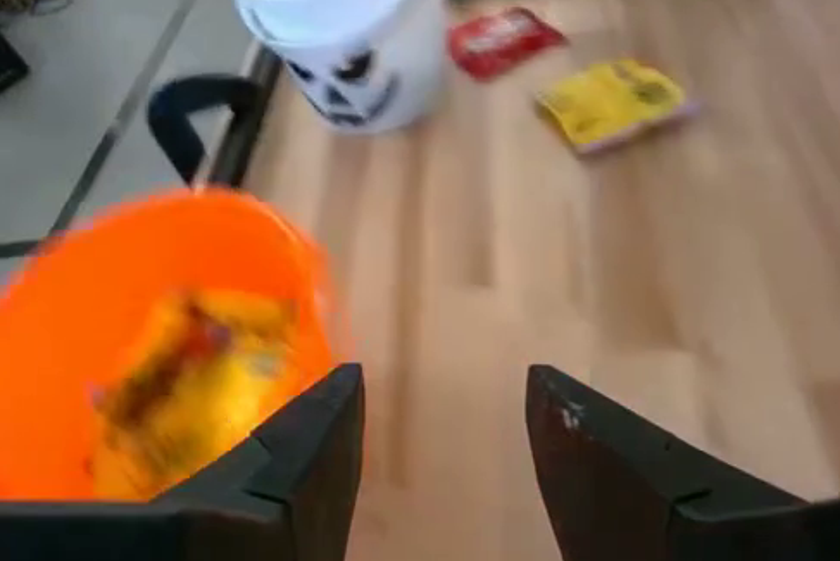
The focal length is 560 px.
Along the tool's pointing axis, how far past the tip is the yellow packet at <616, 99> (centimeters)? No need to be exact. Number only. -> 30
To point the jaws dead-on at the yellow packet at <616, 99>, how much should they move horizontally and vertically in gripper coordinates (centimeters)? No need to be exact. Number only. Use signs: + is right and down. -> (13, -5)
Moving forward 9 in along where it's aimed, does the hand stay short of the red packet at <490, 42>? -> yes
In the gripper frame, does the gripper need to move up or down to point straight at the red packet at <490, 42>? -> up
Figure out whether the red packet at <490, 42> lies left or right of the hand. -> right
